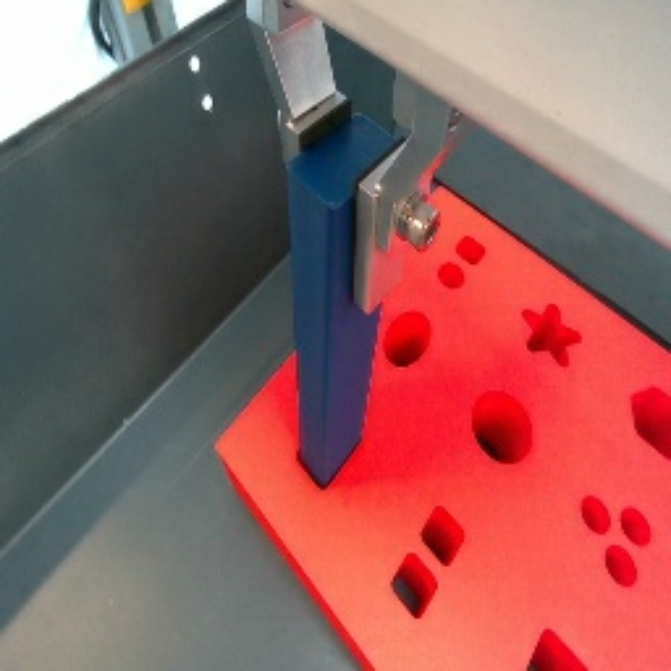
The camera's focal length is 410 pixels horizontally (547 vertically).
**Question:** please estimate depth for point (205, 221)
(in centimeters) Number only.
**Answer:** 29.2

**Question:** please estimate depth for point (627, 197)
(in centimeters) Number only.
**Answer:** 6.3

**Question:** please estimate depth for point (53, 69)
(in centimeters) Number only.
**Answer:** 27.4

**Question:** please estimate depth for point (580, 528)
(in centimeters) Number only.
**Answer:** 21.2

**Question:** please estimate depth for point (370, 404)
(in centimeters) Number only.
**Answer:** 24.3

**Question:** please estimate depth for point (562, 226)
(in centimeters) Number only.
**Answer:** 34.4

